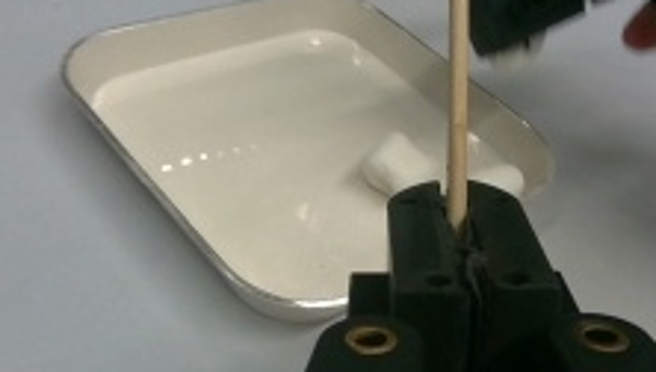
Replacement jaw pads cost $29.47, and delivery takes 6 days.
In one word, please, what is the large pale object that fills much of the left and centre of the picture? Tray
Tell me the distance between pixel [172, 222] and pixel [527, 140]. Measure in centimeters. Return JSON. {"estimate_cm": 14.6}
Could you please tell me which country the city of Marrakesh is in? Marrakesh is in Morocco.
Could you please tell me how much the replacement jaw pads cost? The replacement jaw pads cost $29.47.
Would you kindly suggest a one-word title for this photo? Gripping
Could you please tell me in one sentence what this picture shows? A dark gripper holds a thin wooden stick upright in front of a shallow white tray with soft-looking white pieces in it, on a pale grey surface.
What's the spatial distance between pixel [524, 169] and the tray at [234, 128]? Measure in centimeters. Return JSON. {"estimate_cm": 12.0}
